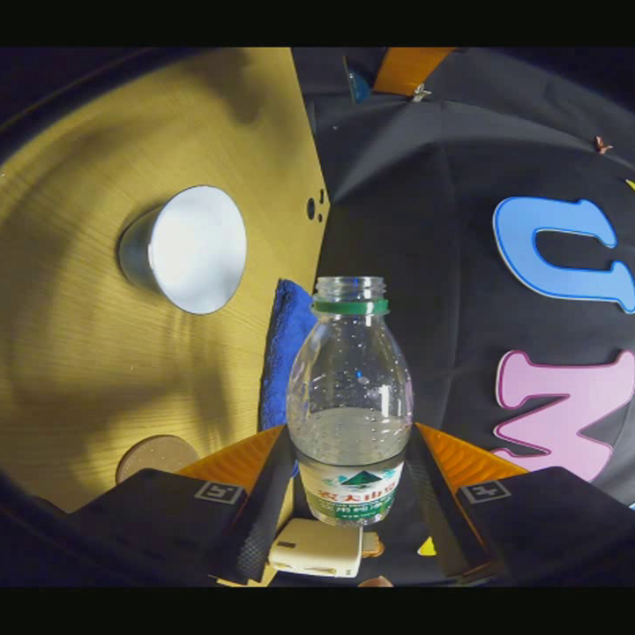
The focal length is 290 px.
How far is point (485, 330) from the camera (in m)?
0.49
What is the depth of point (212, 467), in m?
0.10
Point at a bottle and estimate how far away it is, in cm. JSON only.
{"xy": [351, 380], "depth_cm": 11.6}
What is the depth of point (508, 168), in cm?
52.0
